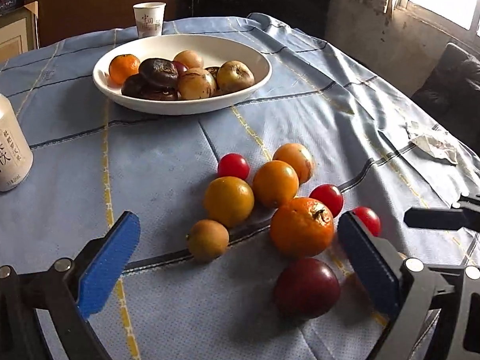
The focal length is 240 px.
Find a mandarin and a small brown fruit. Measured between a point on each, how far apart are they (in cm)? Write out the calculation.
Mandarin: at (301, 226), depth ≈ 14.8 cm
Small brown fruit: at (206, 240), depth ≈ 14.7 cm
Gap across the image ≈ 6.2 cm
Depth gap = 14.8 - 14.7 = 0.1 cm
Straight-line distance = sqrt(gap across the image^2 + depth gap^2) = sqrt(6.2^2 + 0.1^2) = 6.2 cm
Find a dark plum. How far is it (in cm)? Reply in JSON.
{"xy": [307, 286], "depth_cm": 11.6}
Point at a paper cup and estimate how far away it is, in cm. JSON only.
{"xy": [149, 19], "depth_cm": 43.6}
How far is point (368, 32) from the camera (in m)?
1.322
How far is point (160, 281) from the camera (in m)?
0.139
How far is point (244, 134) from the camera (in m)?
0.266
